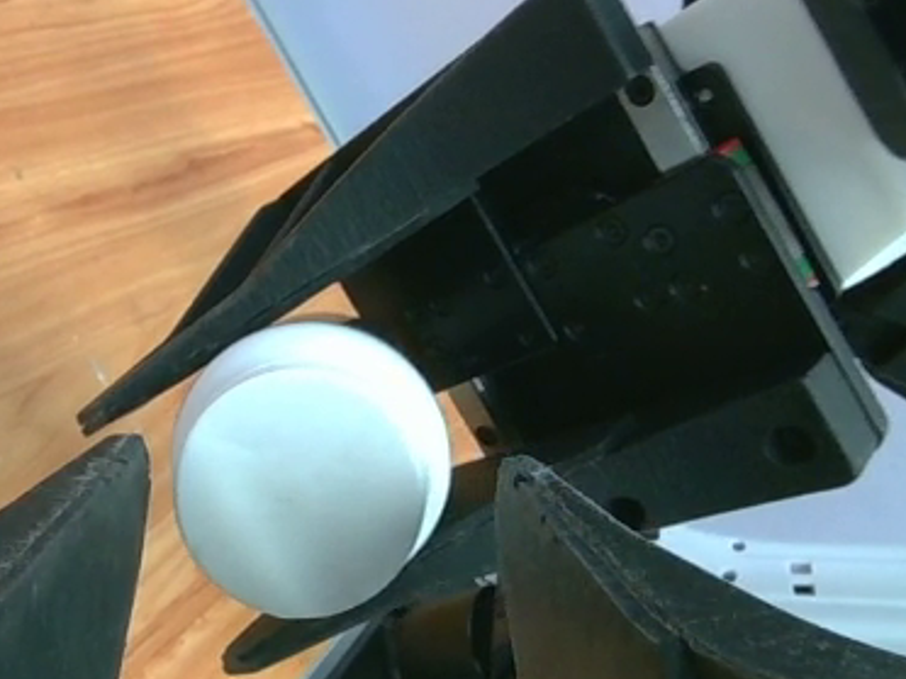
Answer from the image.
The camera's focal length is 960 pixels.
Prompt: fingers to the white cap how far
Response: 0.8 cm.

